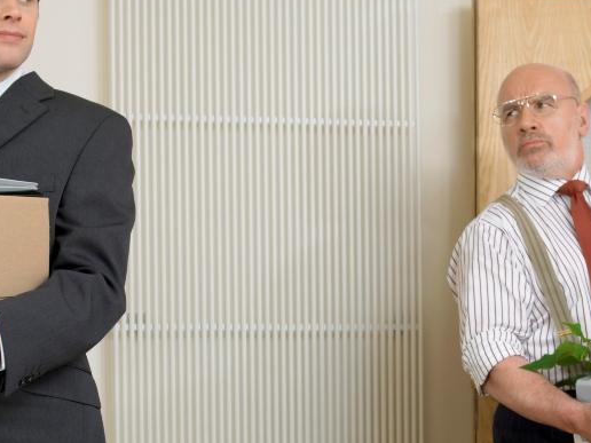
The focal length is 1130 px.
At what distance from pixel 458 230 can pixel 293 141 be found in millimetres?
550

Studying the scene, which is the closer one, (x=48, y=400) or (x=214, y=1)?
(x=48, y=400)

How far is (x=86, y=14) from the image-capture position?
3122 millimetres

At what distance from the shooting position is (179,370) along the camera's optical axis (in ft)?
10.1

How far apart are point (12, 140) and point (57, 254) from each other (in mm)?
175

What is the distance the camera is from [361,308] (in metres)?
3.13

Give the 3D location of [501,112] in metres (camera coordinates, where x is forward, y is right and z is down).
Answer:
(2.33, 0.43, -0.23)

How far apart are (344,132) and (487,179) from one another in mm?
418

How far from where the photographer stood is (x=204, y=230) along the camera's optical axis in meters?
3.08

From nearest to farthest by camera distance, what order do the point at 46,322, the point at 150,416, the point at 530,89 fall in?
1. the point at 46,322
2. the point at 530,89
3. the point at 150,416

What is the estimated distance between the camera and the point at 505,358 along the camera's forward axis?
1968mm

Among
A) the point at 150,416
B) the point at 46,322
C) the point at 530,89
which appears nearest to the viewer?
the point at 46,322

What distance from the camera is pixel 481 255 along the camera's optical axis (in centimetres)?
208

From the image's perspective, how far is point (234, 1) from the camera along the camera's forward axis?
122 inches

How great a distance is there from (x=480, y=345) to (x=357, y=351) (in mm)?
1148

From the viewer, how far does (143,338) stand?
3.07 m

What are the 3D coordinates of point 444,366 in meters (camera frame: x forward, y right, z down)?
(3.21, 0.43, 0.42)

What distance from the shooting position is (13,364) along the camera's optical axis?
1413 mm

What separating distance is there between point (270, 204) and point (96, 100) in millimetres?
555

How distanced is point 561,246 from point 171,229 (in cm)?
125

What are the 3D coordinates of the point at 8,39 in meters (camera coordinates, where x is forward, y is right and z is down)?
(1.65, -0.41, -0.26)

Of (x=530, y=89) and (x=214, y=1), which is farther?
(x=214, y=1)

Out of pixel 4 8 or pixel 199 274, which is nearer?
pixel 4 8
